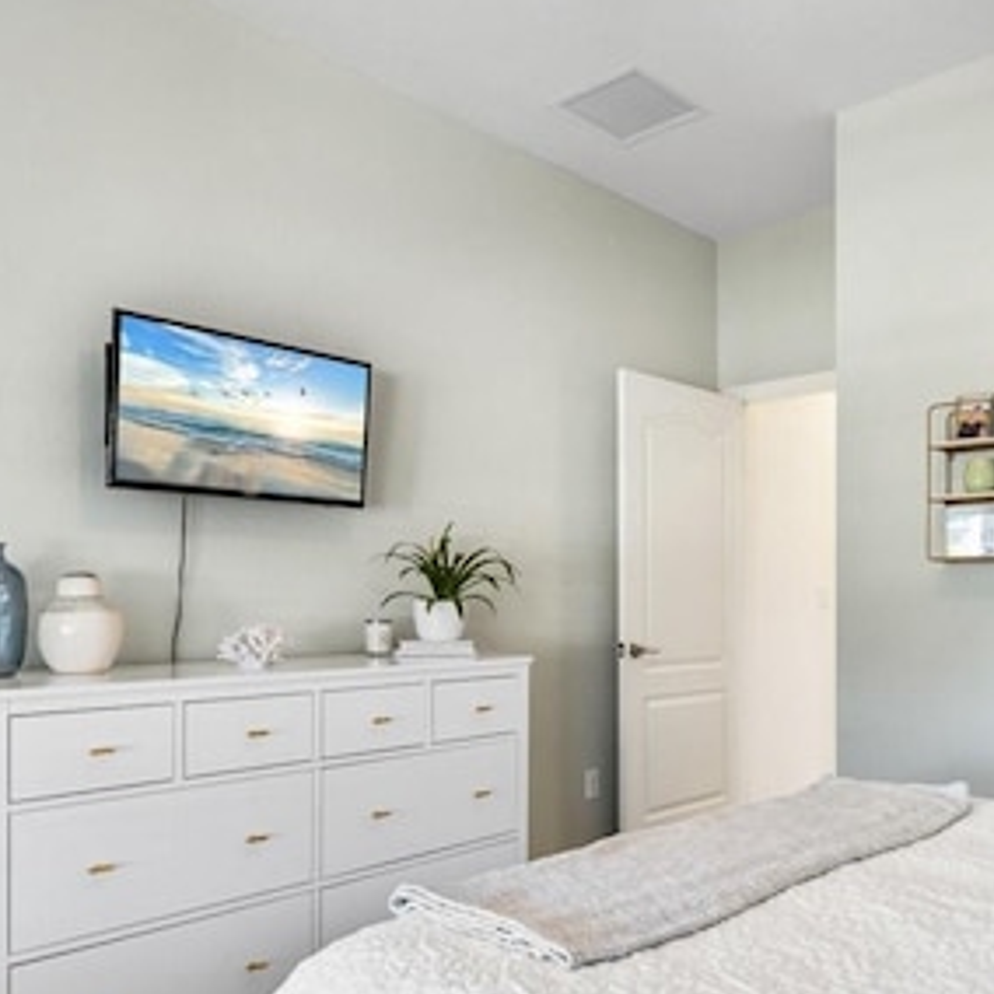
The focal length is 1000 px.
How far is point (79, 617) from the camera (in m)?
2.291
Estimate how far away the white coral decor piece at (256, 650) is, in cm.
248.8
